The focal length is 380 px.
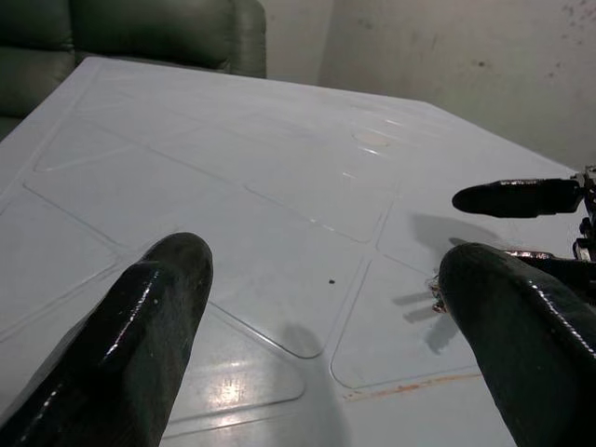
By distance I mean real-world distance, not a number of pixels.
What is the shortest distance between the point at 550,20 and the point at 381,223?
0.955 metres

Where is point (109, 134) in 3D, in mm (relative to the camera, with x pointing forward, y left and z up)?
(358, 183, 82)

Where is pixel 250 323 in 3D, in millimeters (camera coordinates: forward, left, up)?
(170, 23, -46)

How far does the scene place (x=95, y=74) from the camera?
1.931ft

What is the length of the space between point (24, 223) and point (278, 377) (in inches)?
6.55

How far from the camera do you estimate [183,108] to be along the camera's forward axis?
493 millimetres

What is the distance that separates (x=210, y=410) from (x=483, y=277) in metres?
0.100

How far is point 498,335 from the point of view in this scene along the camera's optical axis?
78 millimetres

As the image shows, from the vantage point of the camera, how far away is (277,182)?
32.8 cm

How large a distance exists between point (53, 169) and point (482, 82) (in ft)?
3.669

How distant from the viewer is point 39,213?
218mm

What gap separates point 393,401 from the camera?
147 millimetres

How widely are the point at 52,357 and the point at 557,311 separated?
0.277 feet

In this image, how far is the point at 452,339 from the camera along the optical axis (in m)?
0.185

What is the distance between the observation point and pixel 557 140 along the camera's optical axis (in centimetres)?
89.7

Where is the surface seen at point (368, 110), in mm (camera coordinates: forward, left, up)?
(716, -126, 209)

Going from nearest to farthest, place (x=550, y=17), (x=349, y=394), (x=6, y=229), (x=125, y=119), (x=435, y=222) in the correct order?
(x=349, y=394) → (x=6, y=229) → (x=435, y=222) → (x=125, y=119) → (x=550, y=17)

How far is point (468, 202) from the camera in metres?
0.271

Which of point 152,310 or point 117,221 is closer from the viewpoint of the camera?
point 152,310

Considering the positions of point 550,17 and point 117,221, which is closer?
point 117,221

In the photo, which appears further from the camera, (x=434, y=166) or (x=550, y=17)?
(x=550, y=17)

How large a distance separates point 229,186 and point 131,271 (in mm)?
230

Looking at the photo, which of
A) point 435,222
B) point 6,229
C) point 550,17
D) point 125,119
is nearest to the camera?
point 6,229
